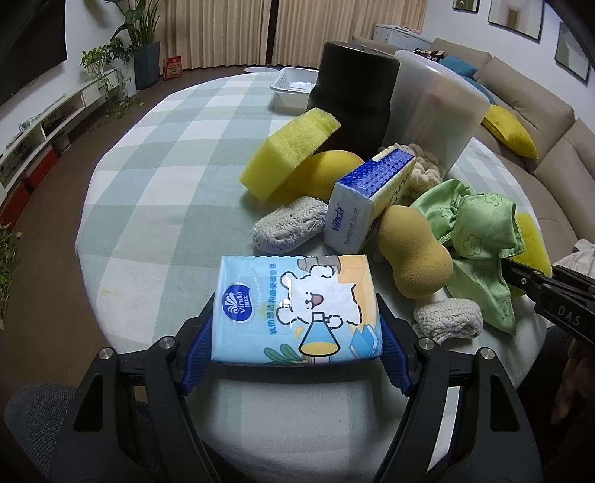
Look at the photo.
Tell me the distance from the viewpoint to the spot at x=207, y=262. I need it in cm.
The spot at x=207, y=262 sits about 13 centimeters away.
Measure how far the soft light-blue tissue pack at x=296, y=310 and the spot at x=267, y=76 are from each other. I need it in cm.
Around 50 centimeters.
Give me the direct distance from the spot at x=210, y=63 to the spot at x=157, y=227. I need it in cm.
They're about 302 centimeters apart.
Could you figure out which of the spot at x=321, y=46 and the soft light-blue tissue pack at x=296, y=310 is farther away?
The spot at x=321, y=46, by depth.
